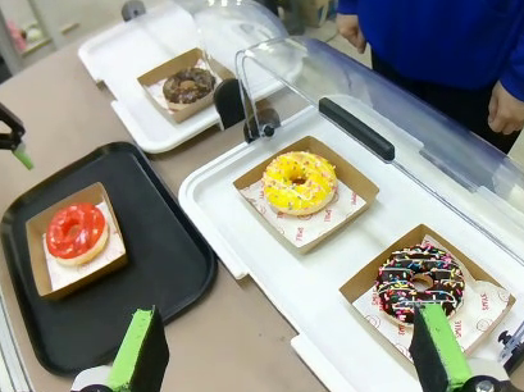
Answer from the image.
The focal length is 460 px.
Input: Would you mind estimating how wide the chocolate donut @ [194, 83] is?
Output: About 9.0 cm
